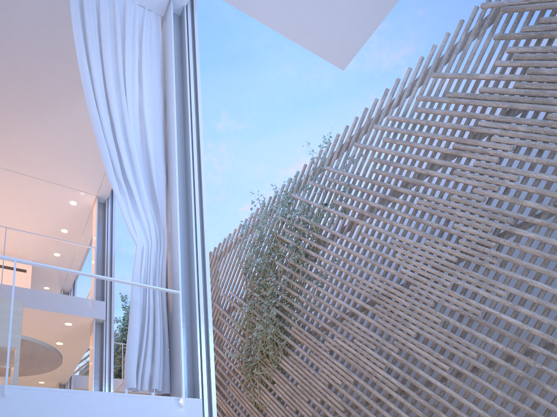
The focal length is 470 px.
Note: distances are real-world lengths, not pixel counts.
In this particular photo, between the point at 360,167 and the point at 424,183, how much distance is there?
0.82 meters

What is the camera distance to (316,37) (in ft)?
12.5

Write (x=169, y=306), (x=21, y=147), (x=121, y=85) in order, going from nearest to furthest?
(x=169, y=306) < (x=121, y=85) < (x=21, y=147)

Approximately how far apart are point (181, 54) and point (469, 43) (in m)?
2.03

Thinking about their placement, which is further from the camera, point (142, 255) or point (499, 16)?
point (499, 16)

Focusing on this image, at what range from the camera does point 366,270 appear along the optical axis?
148 inches

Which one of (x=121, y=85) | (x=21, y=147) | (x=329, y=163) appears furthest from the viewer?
(x=329, y=163)

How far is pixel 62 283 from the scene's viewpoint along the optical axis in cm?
559

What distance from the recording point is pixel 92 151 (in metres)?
4.08

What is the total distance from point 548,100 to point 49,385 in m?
5.23

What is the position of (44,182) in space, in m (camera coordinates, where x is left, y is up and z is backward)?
(1.96, 0.19, -4.30)

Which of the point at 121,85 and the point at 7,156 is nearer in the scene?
the point at 121,85

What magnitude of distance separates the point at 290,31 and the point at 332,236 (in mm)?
1510

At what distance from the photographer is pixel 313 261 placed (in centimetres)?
443

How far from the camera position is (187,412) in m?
1.84

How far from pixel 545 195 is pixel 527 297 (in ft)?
1.94

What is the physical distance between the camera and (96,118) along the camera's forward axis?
261cm

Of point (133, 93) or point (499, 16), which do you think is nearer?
point (133, 93)

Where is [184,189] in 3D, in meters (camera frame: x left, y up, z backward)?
(0.49, 0.08, -2.63)

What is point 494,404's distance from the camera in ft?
8.38

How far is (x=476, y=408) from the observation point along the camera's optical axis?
2624 millimetres

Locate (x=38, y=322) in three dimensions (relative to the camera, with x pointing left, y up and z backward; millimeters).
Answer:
(1947, -874, -3751)

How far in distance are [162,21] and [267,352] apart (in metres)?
2.51
